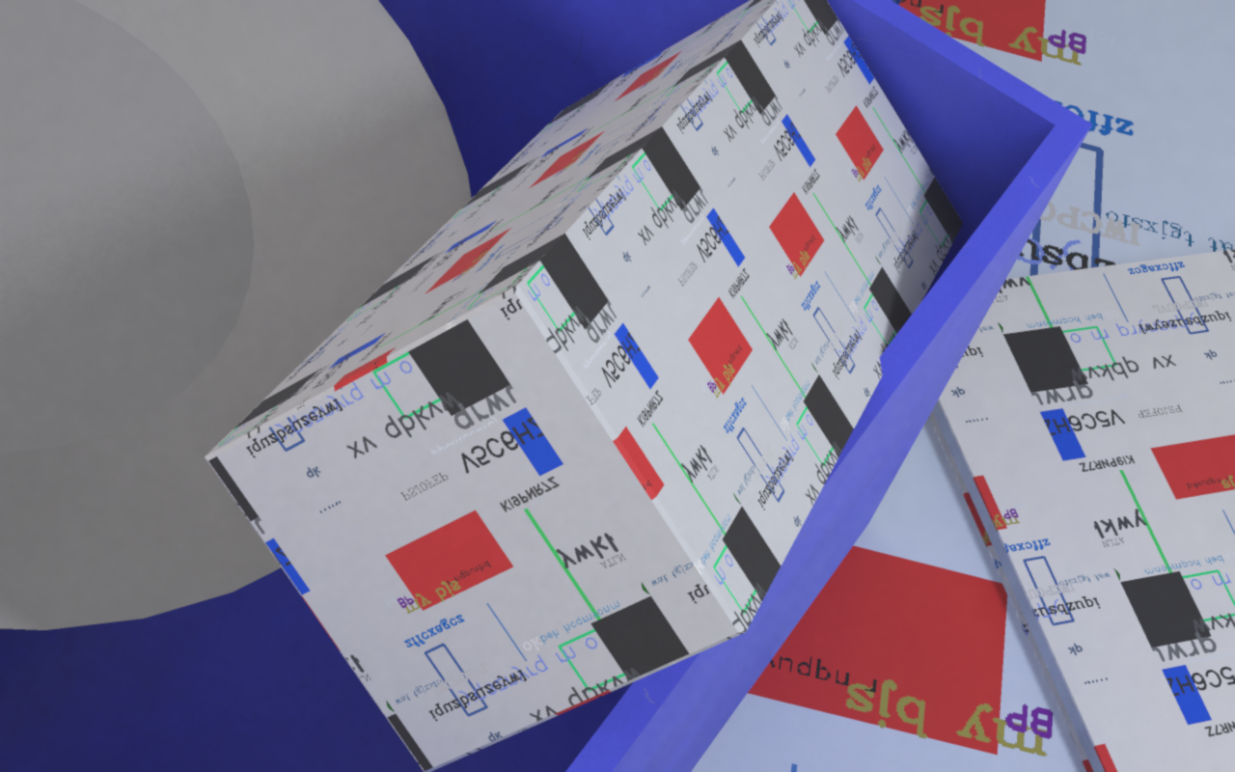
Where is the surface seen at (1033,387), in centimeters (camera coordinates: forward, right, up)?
(73.8, 12.0, 0.0)

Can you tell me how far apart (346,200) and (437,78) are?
11.2cm

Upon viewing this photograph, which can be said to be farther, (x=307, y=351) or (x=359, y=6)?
(x=359, y=6)

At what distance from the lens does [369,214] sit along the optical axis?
57.1cm

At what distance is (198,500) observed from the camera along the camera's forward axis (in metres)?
0.515

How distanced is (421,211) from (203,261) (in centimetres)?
5.0

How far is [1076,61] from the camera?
83.5cm

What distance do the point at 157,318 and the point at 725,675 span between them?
5.73 inches

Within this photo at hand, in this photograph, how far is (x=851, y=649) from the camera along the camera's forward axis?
683mm

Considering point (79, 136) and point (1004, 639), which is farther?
point (1004, 639)

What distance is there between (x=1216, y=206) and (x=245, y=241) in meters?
0.368

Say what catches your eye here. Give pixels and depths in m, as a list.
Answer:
- box (601, 384): 0.421 m

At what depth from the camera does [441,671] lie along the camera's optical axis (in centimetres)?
44.7

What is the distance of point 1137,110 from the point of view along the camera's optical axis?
2.717 feet

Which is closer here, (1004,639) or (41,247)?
(41,247)

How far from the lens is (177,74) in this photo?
0.582 m

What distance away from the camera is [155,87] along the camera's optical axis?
22.75 inches

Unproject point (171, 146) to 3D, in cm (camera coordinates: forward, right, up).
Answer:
(57.1, -10.0, 5.4)
